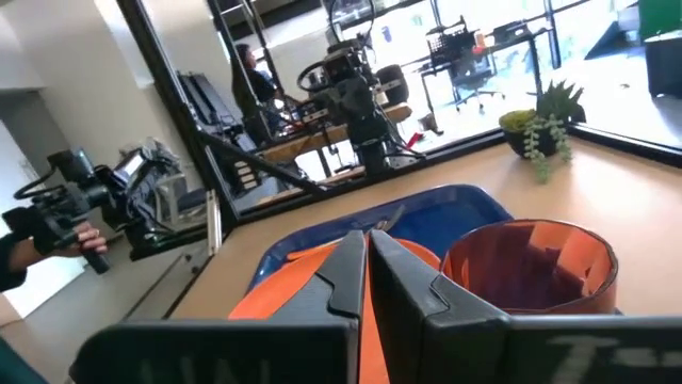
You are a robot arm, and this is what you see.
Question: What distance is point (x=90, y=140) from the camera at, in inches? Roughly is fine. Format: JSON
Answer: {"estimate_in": 148}

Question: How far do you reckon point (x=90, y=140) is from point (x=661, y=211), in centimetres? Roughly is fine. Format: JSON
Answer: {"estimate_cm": 461}

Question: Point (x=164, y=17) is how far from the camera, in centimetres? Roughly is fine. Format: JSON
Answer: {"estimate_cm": 365}

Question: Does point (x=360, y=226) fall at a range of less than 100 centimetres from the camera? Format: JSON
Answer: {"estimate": true}

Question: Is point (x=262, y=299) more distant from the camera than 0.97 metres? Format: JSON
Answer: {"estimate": false}

